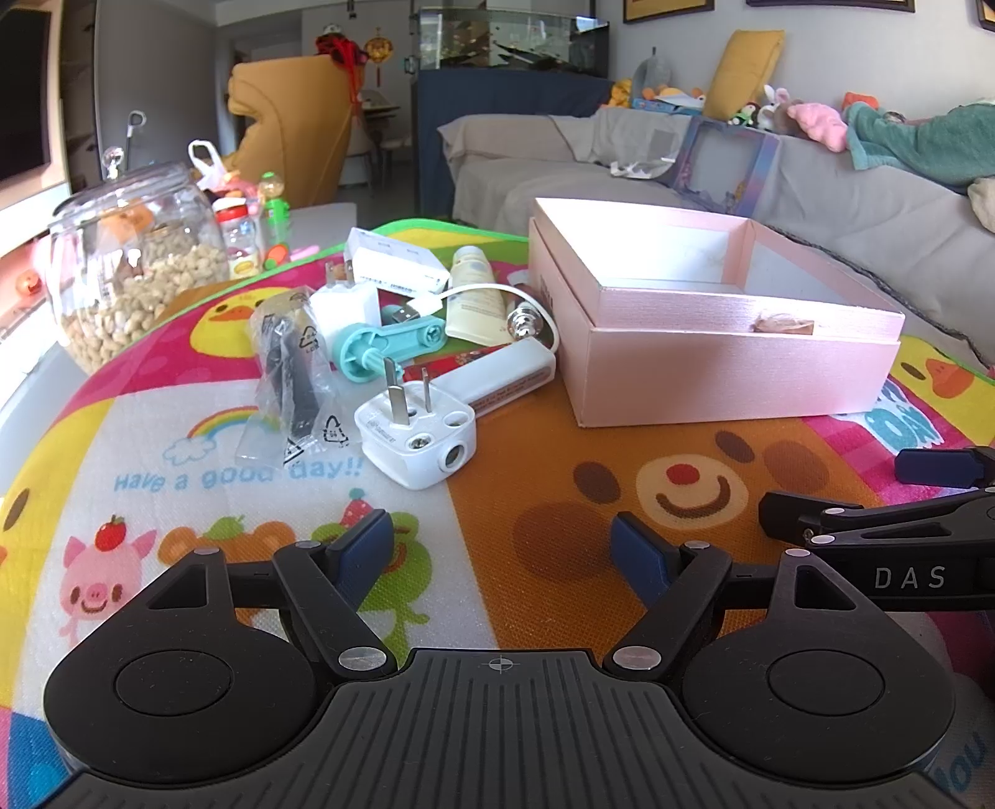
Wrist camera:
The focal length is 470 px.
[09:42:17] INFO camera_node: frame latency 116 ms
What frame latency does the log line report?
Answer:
116 ms
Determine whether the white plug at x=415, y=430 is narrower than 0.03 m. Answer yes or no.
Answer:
No
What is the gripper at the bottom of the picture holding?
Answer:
Nothing
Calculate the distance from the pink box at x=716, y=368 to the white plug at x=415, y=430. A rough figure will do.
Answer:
About 0.14 m
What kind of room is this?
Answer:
A living room
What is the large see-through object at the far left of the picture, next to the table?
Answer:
A glass jar
